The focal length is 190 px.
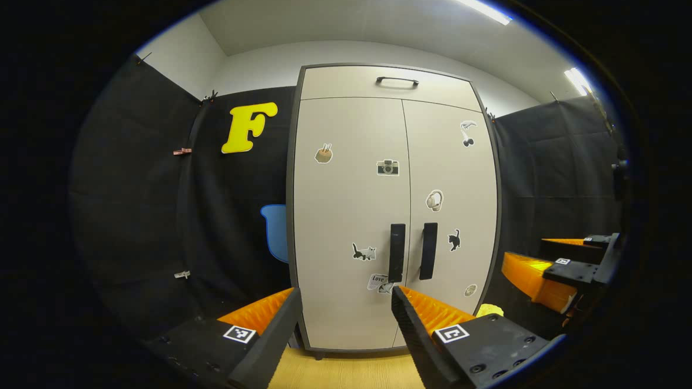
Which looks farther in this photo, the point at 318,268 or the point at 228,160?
the point at 228,160

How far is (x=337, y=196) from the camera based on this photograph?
0.403 meters

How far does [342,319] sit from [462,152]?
0.576 meters

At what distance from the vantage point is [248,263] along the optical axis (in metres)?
0.789

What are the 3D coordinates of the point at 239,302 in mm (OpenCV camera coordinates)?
(-592, 657, 759)

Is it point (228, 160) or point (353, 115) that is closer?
point (353, 115)

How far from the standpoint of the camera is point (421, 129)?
407 mm

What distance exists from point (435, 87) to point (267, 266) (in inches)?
41.55

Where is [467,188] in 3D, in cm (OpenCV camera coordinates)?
(29.4, -2.1, 39.7)

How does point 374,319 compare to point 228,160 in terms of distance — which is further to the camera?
point 228,160

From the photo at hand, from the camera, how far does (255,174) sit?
80.8 centimetres

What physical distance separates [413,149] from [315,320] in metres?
0.549

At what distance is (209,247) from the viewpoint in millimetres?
726

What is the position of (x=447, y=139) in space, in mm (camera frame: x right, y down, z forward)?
(249, -158, 404)

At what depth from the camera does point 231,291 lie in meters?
0.747

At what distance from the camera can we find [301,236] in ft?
1.309

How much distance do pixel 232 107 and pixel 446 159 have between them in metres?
1.016

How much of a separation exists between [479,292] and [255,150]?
1.075 metres

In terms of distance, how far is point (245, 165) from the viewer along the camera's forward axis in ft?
2.617

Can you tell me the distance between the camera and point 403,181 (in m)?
0.402

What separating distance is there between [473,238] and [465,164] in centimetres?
21.2
